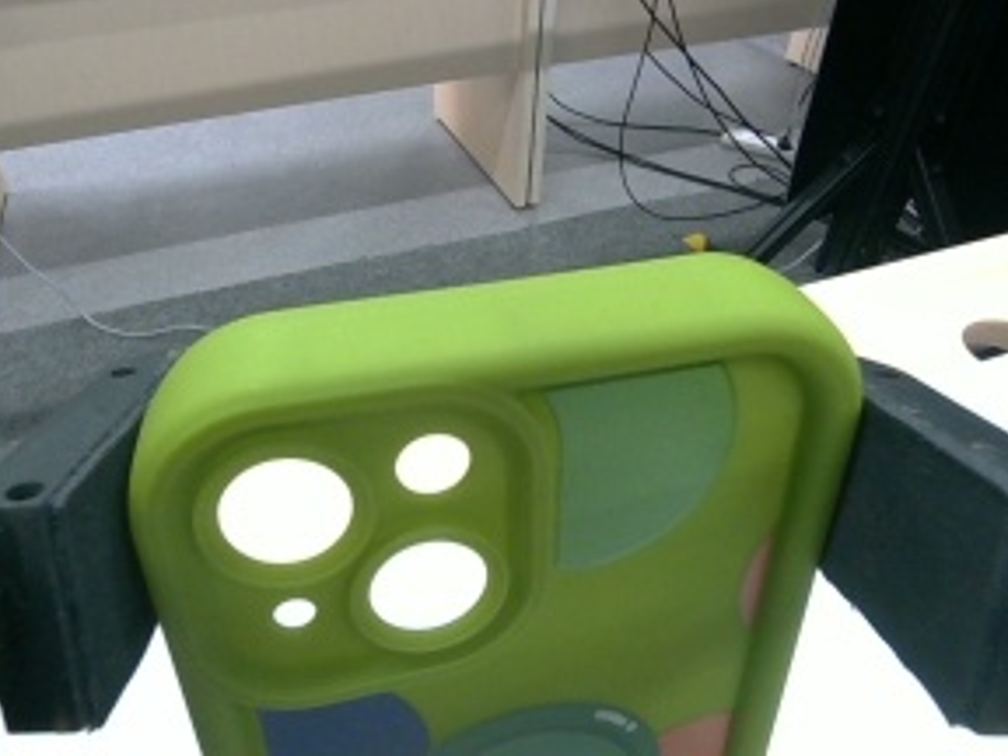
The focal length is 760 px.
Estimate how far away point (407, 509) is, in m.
0.07
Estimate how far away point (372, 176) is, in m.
1.91
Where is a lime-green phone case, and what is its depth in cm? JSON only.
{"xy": [484, 484], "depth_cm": 7.4}
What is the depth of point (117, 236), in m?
1.73
